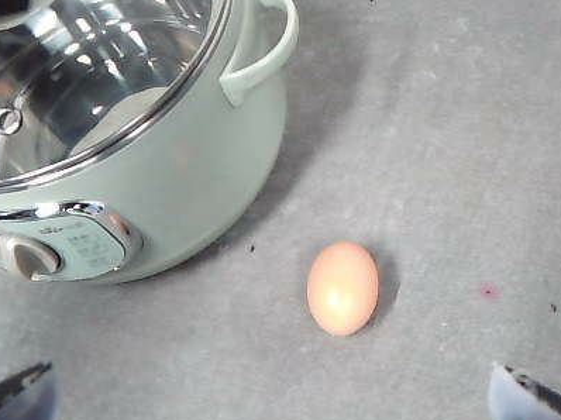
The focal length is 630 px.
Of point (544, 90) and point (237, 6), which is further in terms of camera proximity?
point (544, 90)

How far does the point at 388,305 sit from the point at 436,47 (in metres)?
0.210

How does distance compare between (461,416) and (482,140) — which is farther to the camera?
(482,140)

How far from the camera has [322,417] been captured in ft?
1.195

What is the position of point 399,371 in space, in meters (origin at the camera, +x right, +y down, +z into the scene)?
(0.070, 0.095, 0.367)

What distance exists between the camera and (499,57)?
0.465 metres

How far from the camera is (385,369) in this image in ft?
1.212

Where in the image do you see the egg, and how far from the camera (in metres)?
(341, 288), 0.366 metres

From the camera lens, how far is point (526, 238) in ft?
1.273

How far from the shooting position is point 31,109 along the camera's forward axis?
470 millimetres

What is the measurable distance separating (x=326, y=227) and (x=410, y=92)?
0.403 feet

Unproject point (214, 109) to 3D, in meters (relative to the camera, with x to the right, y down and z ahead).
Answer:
(-0.037, -0.056, 0.362)

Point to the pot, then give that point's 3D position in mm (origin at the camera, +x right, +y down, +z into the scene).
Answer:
[82, 106], at (-149, -78, 491)

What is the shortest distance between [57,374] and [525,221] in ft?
1.053

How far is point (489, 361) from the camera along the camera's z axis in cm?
35.6

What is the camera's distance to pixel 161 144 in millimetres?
346

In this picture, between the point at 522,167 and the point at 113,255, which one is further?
the point at 522,167

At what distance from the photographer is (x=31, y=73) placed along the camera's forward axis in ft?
1.526

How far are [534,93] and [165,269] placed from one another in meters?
0.278
